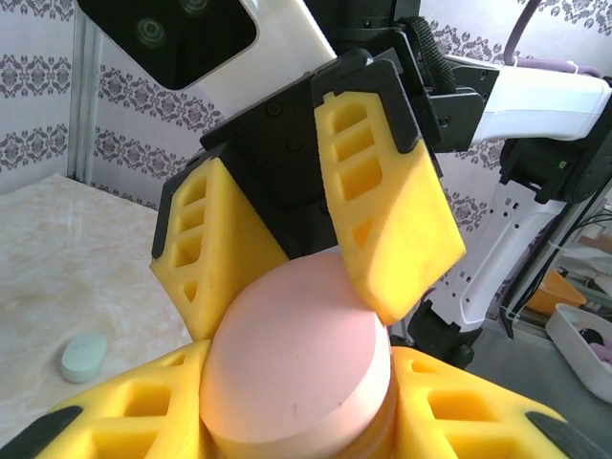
* **camera depth of the surface at (454, 45):** 0.66 m
* **spatial distance the surface at (35, 139) to the surface at (454, 45):** 0.81 m
* **distant one of the surface at (175, 381), the surface at (482, 296):** The surface at (482, 296)
* **sensor-to-surface at (197, 383) distance:** 0.07 m
* **distance from camera to the surface at (67, 353):** 0.42 m
* **the surface at (161, 22) range from camera:** 0.12 m
* **dist the surface at (197, 383) to the surface at (482, 296):** 0.47 m
